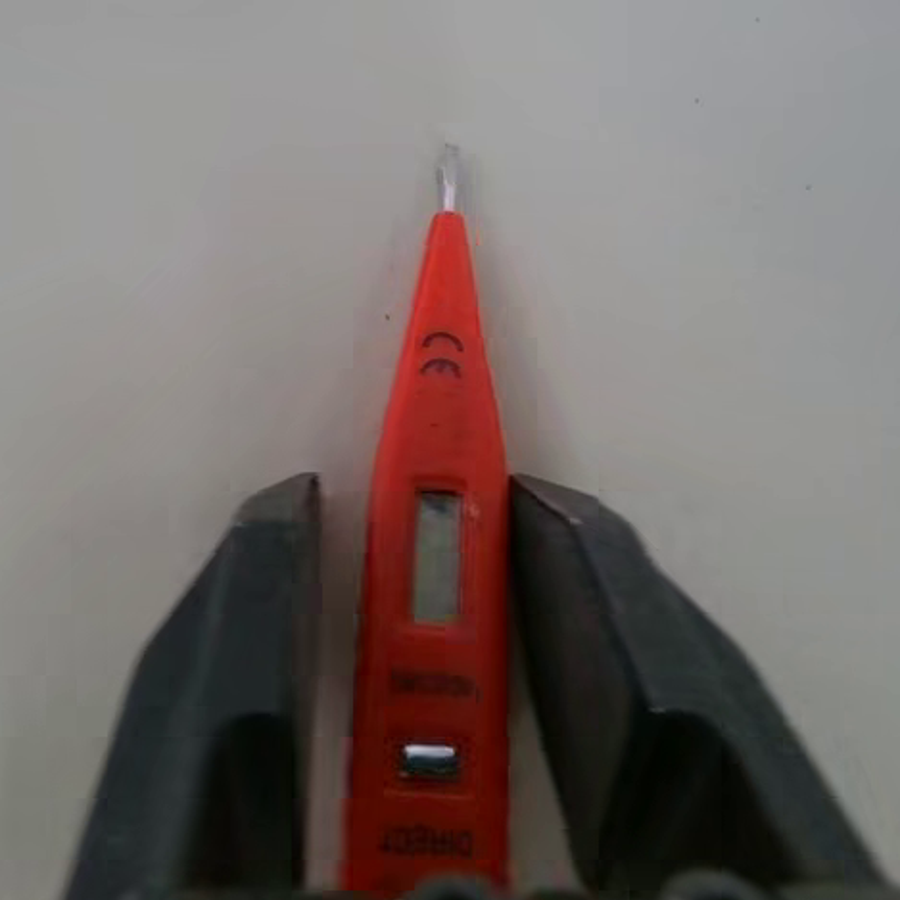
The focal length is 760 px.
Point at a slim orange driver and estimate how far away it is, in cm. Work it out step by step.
Location: (434, 574)
Edges: (370, 520), (506, 528)
Apparent size = √((506 − 370)² + (528 − 520)²) = 136 px
Real size ≈ 1.7 cm
Depth = focal length × real size / apparent size = 760 × 1.7 / 136 = 9.5 cm
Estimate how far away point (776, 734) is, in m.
0.063
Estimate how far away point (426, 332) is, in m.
0.106
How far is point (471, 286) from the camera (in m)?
0.111
